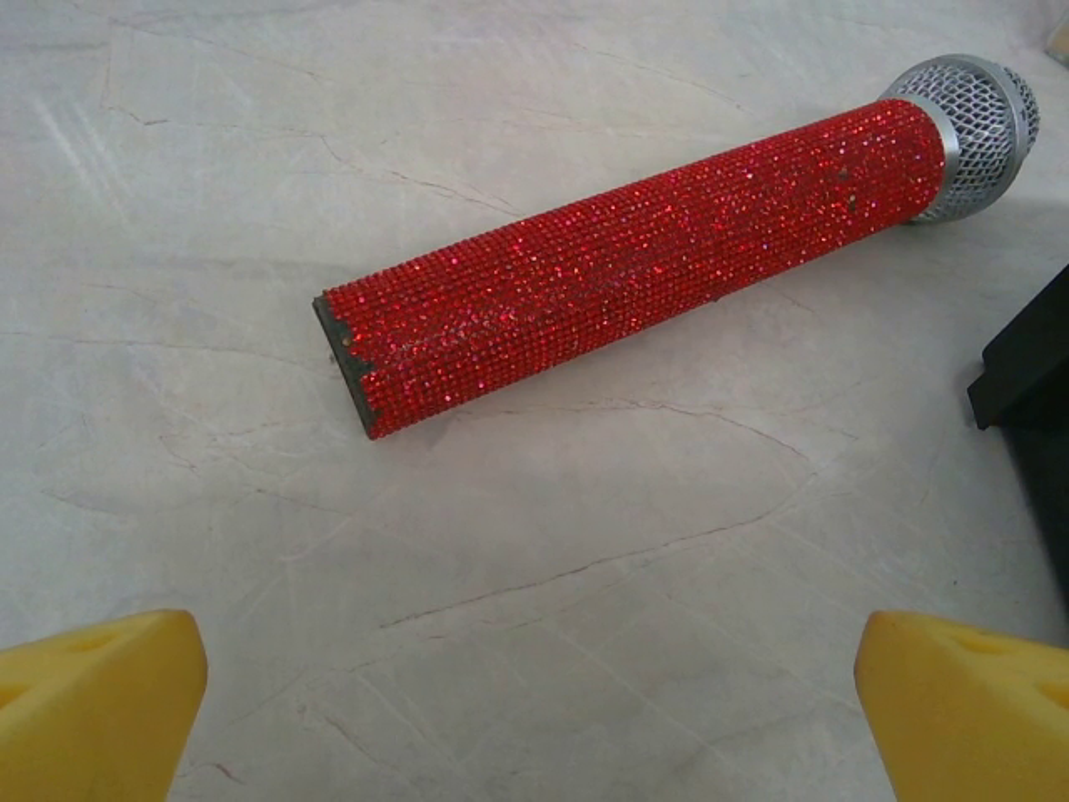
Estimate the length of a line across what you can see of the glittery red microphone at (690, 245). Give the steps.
Physical size: about 3.6 cm
Endpoints: (663, 175), (711, 299)
Apparent size = sqrt((711 - 663)^2 + (299 - 175)^2) = 133 px
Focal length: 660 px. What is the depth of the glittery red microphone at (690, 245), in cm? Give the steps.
Depth = focal length * physical size / apparent size = 660 * 3.6 / 133 = 17.9 cm
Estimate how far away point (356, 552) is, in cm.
15.8
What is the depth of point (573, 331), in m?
0.164
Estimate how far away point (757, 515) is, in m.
0.167
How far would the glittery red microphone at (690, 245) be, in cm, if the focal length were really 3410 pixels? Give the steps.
Depth = focal length * physical size / apparent size = 3410 * 3.6 / 133 = 92.3 cm
